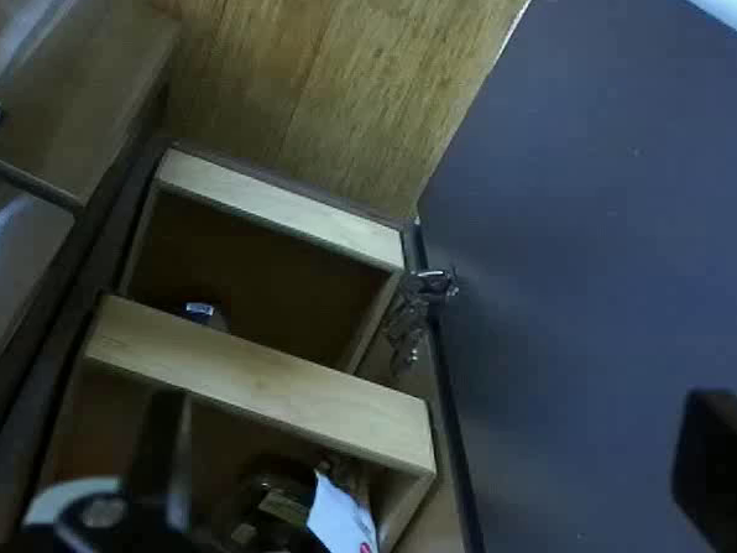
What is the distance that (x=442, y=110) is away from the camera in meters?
1.300

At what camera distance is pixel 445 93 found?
4.228 feet

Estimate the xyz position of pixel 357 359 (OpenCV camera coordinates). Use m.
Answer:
(-0.015, 0.108, 1.178)

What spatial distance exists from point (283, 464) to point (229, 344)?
138 millimetres

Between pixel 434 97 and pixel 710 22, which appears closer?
pixel 710 22

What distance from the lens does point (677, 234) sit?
62.1 cm

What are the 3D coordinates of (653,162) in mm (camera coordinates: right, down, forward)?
(202, -81, 688)

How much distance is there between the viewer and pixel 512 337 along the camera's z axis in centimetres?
79.7

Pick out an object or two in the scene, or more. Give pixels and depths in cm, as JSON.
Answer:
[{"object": "hinge", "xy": [429, 286], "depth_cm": 98.2}, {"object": "white packet", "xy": [344, 531], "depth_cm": 79.3}]

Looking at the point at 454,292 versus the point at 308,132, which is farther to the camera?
the point at 308,132

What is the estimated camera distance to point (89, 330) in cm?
75.9

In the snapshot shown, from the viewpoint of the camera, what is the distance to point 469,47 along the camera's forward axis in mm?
1261

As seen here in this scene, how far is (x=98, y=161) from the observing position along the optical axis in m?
0.746

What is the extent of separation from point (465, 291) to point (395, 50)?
1.458 feet

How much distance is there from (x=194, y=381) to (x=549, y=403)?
29.0 cm

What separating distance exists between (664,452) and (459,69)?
832 mm

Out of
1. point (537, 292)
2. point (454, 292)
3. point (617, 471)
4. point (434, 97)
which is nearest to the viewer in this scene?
point (617, 471)

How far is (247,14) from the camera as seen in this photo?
48.26 inches
